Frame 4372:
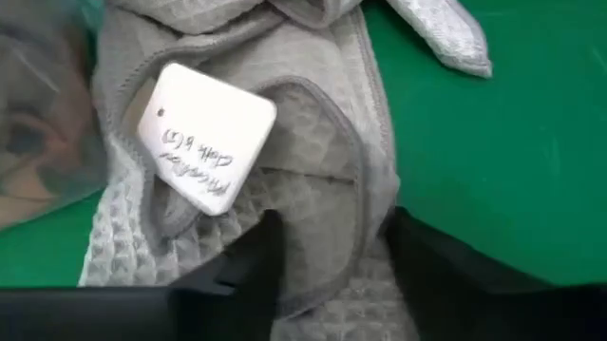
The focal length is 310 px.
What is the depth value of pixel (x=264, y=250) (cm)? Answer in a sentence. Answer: That's 7.5 centimetres.
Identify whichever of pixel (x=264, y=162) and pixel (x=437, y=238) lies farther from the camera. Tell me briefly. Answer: Looks like pixel (x=264, y=162).
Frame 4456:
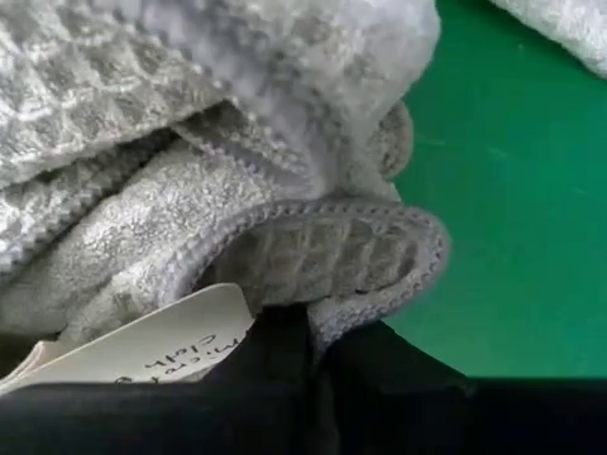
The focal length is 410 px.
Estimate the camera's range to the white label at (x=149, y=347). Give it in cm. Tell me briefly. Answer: Looks like 8.5 centimetres.
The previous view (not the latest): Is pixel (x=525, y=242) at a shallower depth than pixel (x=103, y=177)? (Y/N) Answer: Y.
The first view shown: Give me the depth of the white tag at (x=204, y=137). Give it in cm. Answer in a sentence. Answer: The camera is 10.6 centimetres from the white tag at (x=204, y=137).
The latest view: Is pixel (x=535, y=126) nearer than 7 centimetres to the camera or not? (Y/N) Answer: N.
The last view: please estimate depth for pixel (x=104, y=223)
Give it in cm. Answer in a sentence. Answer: I'd estimate 7.9 centimetres.
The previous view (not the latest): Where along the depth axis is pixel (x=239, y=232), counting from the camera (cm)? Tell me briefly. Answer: Approximately 11.2 centimetres.
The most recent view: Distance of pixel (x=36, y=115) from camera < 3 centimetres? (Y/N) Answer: N.
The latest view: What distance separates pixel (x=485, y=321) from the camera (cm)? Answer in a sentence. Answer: I'd estimate 12.4 centimetres.
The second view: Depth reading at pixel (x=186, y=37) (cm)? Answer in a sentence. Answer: It's roughly 6.1 centimetres from the lens.
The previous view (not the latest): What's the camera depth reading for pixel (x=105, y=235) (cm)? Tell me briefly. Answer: Close to 11.2 centimetres.
